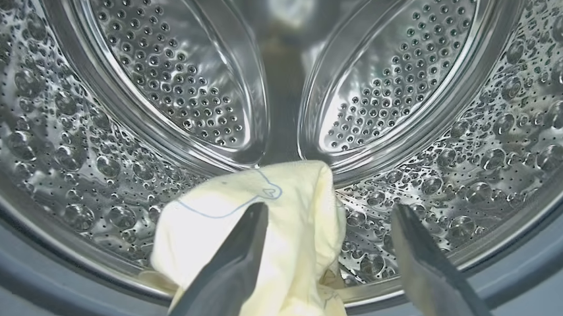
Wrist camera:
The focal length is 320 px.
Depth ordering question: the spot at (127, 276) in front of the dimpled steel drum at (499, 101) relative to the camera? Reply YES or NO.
YES
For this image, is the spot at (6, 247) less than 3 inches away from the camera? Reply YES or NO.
NO
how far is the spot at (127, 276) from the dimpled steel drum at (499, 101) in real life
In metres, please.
0.399 metres
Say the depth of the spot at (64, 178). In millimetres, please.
323 millimetres
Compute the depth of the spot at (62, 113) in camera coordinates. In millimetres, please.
354 millimetres
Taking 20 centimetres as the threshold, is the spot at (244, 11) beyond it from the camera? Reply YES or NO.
YES
